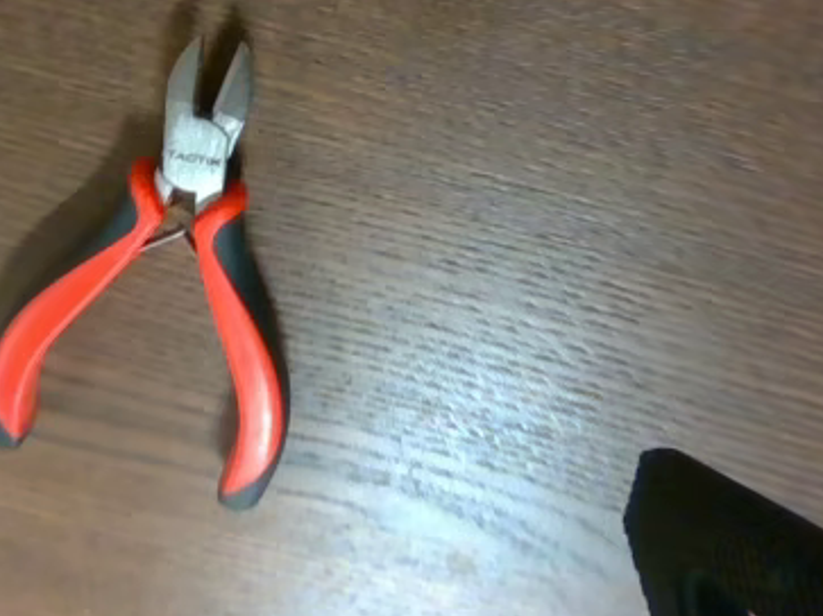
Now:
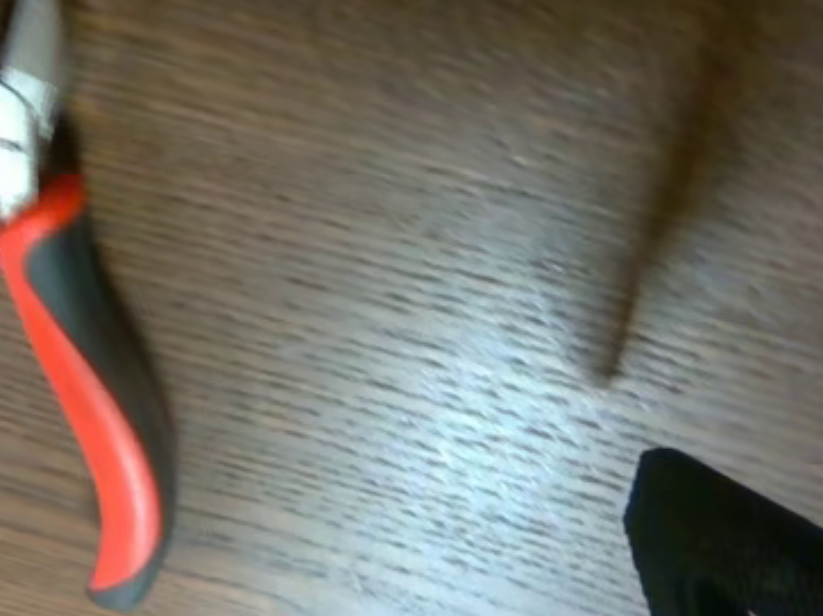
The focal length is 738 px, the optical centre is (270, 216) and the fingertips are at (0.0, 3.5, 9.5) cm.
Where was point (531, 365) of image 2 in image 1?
[539, 308]
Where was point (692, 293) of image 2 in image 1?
[640, 252]
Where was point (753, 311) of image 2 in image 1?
[681, 264]
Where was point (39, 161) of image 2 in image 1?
[225, 172]
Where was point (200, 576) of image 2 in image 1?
[292, 491]
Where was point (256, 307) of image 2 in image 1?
[353, 273]
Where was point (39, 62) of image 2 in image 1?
[238, 108]
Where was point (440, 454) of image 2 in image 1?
[476, 377]
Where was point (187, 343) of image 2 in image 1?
[301, 301]
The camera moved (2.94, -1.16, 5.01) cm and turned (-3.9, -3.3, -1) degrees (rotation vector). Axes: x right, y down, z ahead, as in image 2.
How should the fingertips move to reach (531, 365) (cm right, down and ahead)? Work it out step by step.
Match in image 1: (539, 308)
Lens distortion: small
Without the rotation = (539, 308) rotated by (3.9, 3.3, 1) degrees = (585, 264)
Shift in y = 264 - 365 = -101 px
Pixels from centre = 264 - 216 = 48 px
Depth = (focal length × move down - pixels from centre × move ahead) / shift = (738 × (-1.16) - 48 × 5.01) / (-101) = (-856.08 - 240.48) / (-101) = -1096.56 / (-101) = 10.9 cm
Right of the camera = (x - centre x) × depth / focal length = (531 - 270) × 10.9 / 738 = 3.9 cm
Down from the camera = (y - centre y) × depth / focal length = (365 - 216) × 10.9 / 738 = 2.2 cm
Offset = (right, down, depth) - fingertips = (3.9, 2.2, 10.9) - (0.0, 3.5, 9.5) = (3.9, -1.3, 1.4) cm
Is that point where the fingertips would close? no
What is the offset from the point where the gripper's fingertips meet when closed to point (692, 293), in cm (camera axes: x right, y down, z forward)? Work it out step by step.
Match in image 1: (640, 252)
Lens distortion: small
Without the rotation = (640, 252) rotated by (3.9, 3.3, 1) degrees = (694, 209)
Shift in y = 209 - 293 = -84 px
Pixels from centre = 209 - 216 = -7 px
Depth = (focal length × move down - pixels from centre × move ahead) / shift = (738 × (-1.16) - (-7) × 5.01) / (-84) = (-856.08 - (-35.07)) / (-84) = -821.01 / (-84) = 9.8 cm
Right of the camera = (x - centre x) × depth / focal length = (692 - 270) × 9.8 / 738 = 5.6 cm
Down from the camera = (y - centre y) × depth / focal length = (293 - 216) × 9.8 / 738 = 1.0 cm
Offset = (right, down, depth) - fingertips = (5.6, 1.0, 9.8) - (0.0, 3.5, 9.5) = (5.6, -2.5, 0.3) cm
Is that point where the fingertips would close? no
